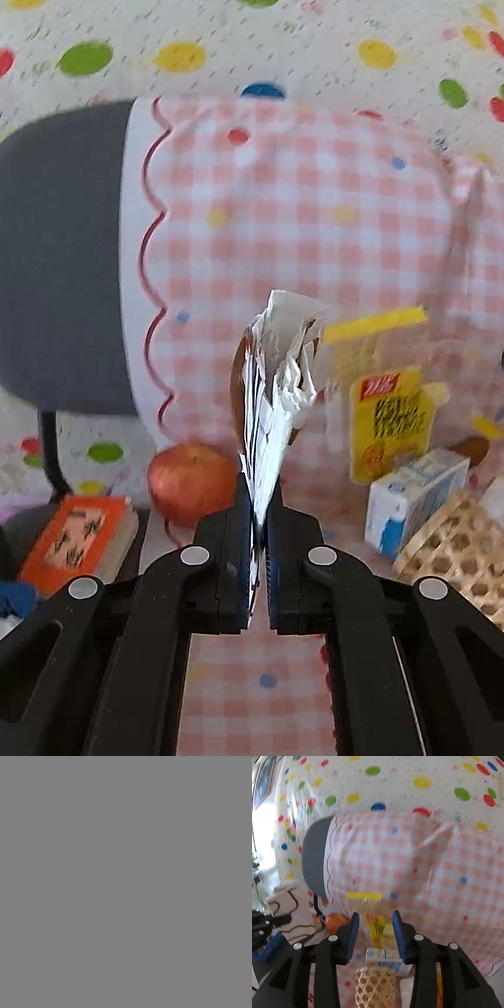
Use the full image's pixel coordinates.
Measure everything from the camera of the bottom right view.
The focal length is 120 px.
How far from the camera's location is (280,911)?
0.481 ft

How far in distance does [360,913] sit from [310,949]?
227 mm

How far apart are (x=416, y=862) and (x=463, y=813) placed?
0.249 m

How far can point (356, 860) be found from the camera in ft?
0.854

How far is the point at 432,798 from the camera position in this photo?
250mm

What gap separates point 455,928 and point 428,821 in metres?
0.217

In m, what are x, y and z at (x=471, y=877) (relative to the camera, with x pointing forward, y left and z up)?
(0.165, -0.168, 0.009)

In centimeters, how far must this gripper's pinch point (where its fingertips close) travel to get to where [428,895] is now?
12.3

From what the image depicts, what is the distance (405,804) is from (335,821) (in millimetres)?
203

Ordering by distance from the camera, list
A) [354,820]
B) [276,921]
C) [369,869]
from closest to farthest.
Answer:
[276,921]
[369,869]
[354,820]

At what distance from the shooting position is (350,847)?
0.881ft

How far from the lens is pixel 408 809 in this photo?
288 mm

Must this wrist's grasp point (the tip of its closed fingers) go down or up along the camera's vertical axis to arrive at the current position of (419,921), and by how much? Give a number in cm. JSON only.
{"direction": "down", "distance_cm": 3.7}

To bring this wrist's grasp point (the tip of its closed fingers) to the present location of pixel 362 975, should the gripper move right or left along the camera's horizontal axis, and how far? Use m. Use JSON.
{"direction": "left", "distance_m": 0.025}

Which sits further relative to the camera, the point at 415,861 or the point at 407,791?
the point at 407,791

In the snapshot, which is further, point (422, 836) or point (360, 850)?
point (360, 850)

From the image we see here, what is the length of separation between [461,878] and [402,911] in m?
0.128

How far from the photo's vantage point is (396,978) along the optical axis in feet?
0.723

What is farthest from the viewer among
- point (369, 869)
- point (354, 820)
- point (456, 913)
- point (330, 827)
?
point (330, 827)

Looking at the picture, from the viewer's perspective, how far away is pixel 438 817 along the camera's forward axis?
0.889 feet

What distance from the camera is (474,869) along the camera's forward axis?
162 mm

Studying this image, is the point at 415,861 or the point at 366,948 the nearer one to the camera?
the point at 415,861

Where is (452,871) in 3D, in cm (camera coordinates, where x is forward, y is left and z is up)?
(18.1, -13.0, 1.9)

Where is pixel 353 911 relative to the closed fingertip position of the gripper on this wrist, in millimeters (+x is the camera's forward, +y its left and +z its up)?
(178, 64, -35)

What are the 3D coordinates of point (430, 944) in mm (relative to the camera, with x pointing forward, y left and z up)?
(66, -35, -40)

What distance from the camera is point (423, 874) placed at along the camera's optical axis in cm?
20.1

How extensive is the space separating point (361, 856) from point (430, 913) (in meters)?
0.185
